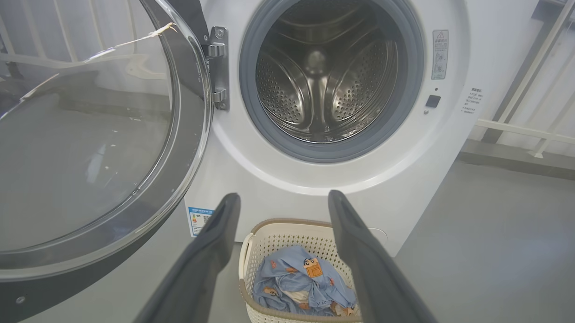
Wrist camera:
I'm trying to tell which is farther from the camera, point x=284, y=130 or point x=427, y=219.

Point x=427, y=219

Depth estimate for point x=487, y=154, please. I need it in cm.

124.6 cm

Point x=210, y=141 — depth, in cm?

44.7 cm

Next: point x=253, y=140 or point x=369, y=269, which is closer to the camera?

Point x=369, y=269

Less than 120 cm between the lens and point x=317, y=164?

Yes

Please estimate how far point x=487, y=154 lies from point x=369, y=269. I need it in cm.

161.2 cm

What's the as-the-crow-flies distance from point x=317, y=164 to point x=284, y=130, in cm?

10.3 cm

